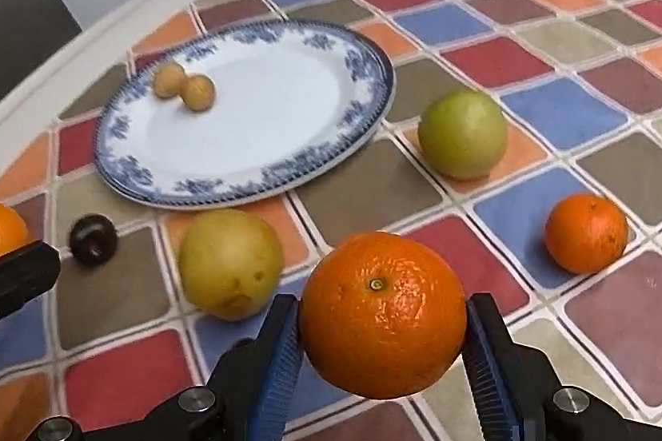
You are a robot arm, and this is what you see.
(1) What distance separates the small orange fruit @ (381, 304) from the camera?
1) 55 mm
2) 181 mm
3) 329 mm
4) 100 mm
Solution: 4
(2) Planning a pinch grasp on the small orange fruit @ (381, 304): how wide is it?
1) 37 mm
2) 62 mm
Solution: 1
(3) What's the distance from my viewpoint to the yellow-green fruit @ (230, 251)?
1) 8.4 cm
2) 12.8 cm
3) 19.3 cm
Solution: 3
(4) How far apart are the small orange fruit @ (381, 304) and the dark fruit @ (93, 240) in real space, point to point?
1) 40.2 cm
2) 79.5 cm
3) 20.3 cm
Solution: 3
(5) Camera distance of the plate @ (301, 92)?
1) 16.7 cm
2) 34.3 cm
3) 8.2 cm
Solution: 2
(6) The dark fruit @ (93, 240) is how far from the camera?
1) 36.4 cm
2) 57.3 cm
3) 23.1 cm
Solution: 3
